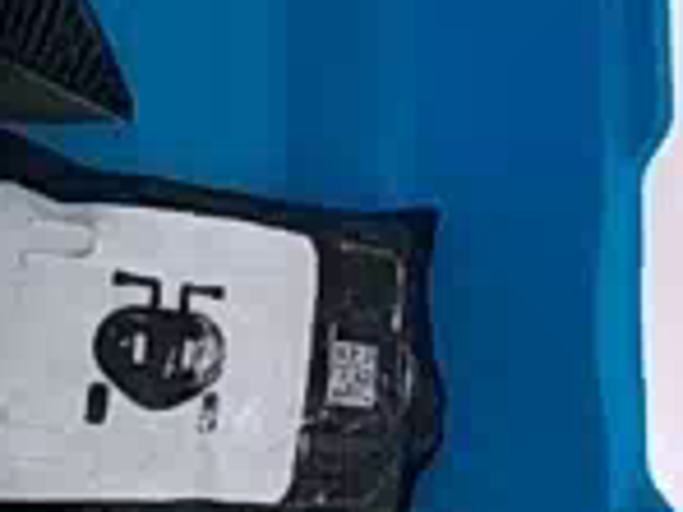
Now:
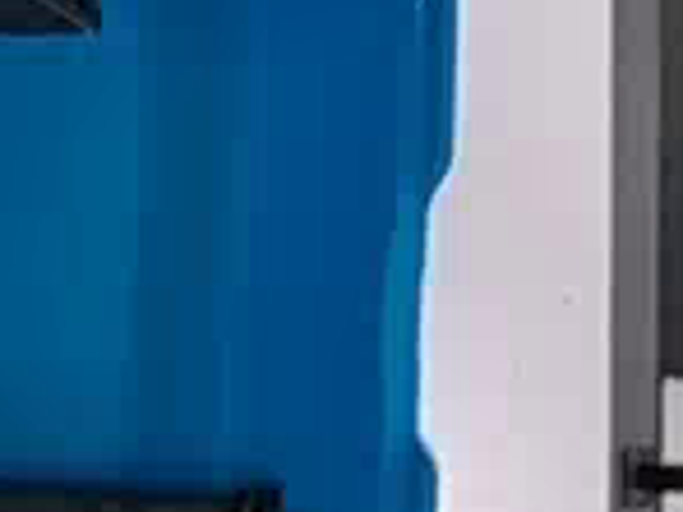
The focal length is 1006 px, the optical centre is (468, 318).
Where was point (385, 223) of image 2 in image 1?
[591, 211]
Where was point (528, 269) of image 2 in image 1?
out of view
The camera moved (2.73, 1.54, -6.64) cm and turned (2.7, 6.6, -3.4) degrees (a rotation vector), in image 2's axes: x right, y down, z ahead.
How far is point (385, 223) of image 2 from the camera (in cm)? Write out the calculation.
In image 1: (591, 211)
Lens distortion: small
With the camera's turn undone = (591, 211) rotated by (-2.7, -6.6, 3.4) degrees = (479, 263)
Shift in x = 479 − 385 = 94 px
Pixels from centre = 479 − 468 = 11 px
Depth = (focal length × move right − pixels from centre × move ahead) / shift = (1006 × 2.73 − 11 × (-6.64)) / 94 = (2746.38 − (-73.04)) / 94 = 2819.42 / 94 = 30.0 cm
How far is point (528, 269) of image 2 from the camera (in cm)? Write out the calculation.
In image 1: out of view, so can't triangulate
Depth ≈ 43.6 cm
